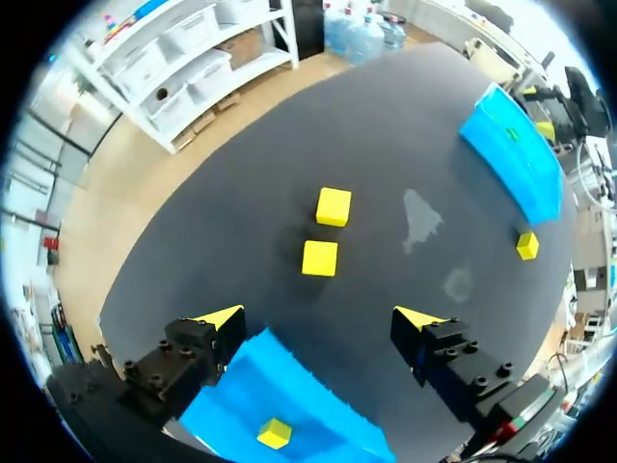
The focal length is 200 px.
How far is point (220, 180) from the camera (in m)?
0.236
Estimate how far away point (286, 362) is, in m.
0.169
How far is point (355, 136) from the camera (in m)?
0.242
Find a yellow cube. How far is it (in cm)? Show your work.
Location: (335, 202)
Edge pixels: (318, 205), (349, 209)
Apparent span = √((349 − 318)² + (209 − 205)²) = 31 px
Actual span ≈ 3.0 cm
Depth = focal length × actual span ÷ apparent span = 200 × 3.0 ÷ 31 = 19.4 cm
